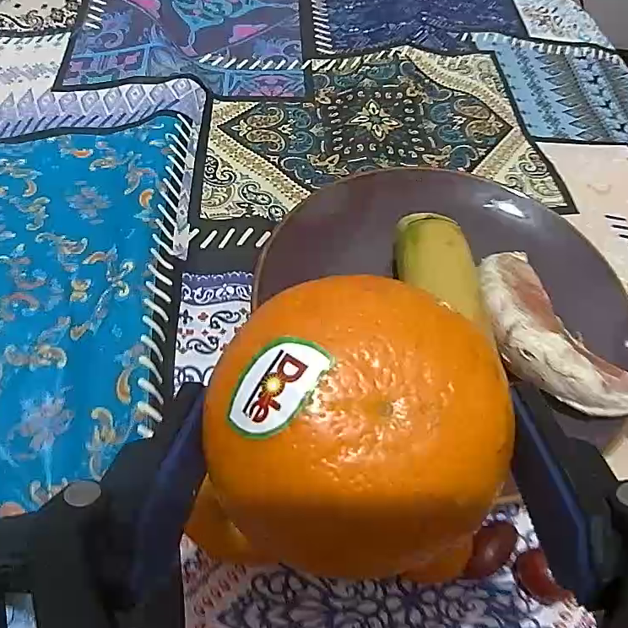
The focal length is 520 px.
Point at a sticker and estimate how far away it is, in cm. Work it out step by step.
Pixel: (286, 369)
Edge pixels: (241, 431), (307, 342)
Span in pixels = sqrt((307 - 241)^2 + (431 - 342)^2) = 111 px
Physical span: about 2.0 cm
Distance = focal length * physical span / span in pixels = 520 * 2.0 / 111 = 9.4 cm
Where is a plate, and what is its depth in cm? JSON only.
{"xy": [338, 232], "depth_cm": 26.8}
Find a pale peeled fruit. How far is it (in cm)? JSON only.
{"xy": [539, 350], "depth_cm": 21.2}
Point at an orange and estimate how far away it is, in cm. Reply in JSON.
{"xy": [357, 407], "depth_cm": 8.7}
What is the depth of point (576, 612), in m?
0.165
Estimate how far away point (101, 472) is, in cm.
18.0
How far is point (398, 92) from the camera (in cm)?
37.2
